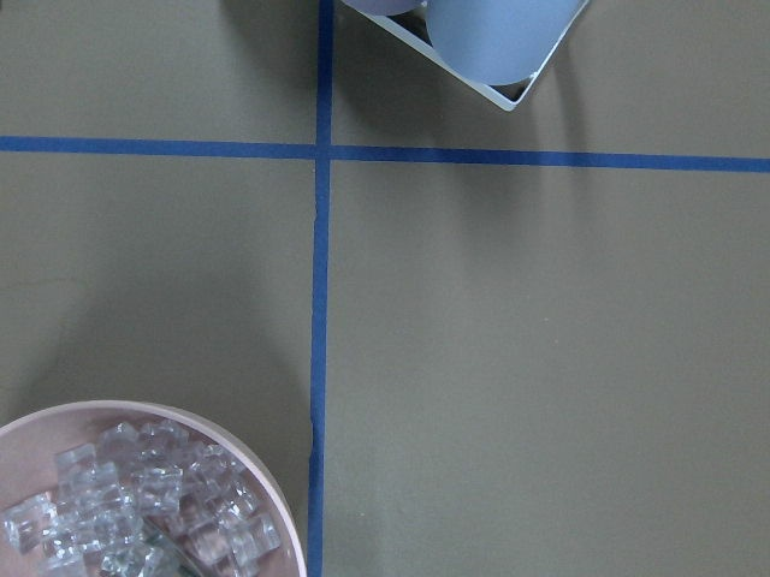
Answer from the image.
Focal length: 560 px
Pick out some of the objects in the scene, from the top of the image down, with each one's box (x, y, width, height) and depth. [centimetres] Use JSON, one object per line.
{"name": "light blue cup", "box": [427, 0, 155, 85], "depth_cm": 29.2}
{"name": "pink bowl", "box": [0, 400, 307, 177], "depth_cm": 30.3}
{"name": "clear plastic cube", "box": [138, 420, 51, 43], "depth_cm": 33.8}
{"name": "clear plastic cube", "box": [96, 422, 45, 54], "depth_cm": 33.6}
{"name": "clear plastic cube", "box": [54, 444, 42, 36], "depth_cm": 33.3}
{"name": "clear plastic cube", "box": [190, 445, 46, 56], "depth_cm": 33.9}
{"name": "clear plastic cube", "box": [59, 462, 60, 42], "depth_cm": 33.1}
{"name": "clear plastic cube", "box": [132, 466, 51, 50], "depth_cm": 33.5}
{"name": "clear plastic cube", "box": [207, 477, 54, 44], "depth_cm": 34.4}
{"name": "clear plastic cube", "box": [2, 493, 55, 61], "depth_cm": 32.5}
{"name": "clear plastic cube", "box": [164, 493, 49, 44], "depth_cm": 34.1}
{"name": "clear plastic cube", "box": [93, 507, 50, 42], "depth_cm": 33.0}
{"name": "clear plastic cube", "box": [249, 513, 33, 44], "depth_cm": 34.6}
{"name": "clear plastic cube", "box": [41, 517, 38, 42], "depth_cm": 32.6}
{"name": "clear plastic cube", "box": [188, 519, 43, 47], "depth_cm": 34.5}
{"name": "clear plastic cube", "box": [226, 523, 39, 44], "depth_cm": 34.6}

